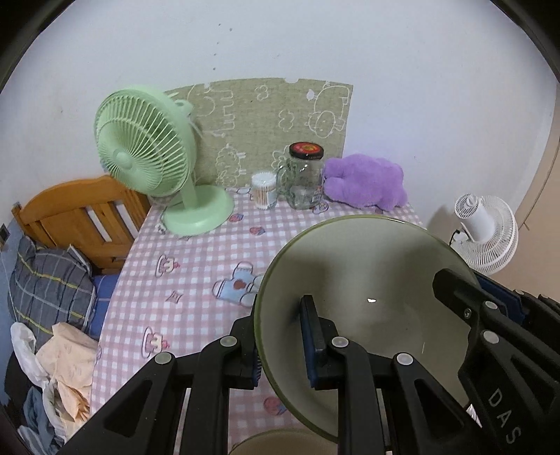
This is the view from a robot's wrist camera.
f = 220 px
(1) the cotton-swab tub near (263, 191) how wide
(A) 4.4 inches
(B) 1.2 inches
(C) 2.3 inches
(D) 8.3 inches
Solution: C
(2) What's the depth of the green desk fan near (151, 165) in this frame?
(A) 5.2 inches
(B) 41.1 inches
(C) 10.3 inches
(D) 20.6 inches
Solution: C
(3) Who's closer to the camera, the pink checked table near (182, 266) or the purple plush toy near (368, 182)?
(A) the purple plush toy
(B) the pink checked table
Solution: B
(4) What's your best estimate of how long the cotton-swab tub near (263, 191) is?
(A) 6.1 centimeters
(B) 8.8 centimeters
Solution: B
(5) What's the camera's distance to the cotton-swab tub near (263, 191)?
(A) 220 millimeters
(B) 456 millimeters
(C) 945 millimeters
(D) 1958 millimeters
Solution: B
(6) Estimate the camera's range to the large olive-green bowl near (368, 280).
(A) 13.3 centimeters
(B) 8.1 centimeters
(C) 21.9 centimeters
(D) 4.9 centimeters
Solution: A
